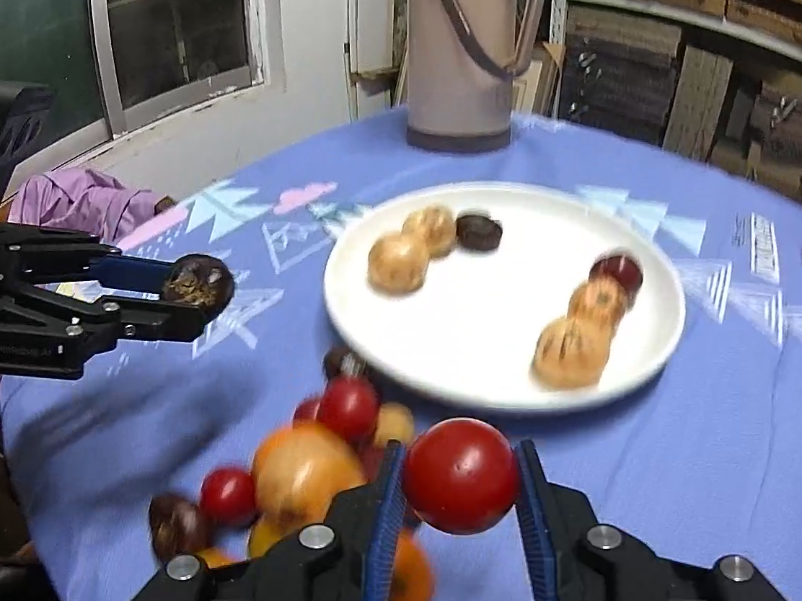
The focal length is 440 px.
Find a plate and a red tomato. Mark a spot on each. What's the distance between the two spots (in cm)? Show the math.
Plate: pixel (660, 332), depth ~ 27.4 cm
Red tomato: pixel (461, 476), depth ~ 10.2 cm
Difference in the image plane ~ 14.0 cm
Depth difference = 27.4 - 10.2 = 17.2 cm
Straight-line distance = sqrt(difference in the image plane**2 + depth difference**2) = sqrt(14.0**2 + 17.2**2) = 22.2 cm
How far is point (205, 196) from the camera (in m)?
0.462
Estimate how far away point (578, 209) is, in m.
0.378
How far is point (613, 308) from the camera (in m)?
0.274
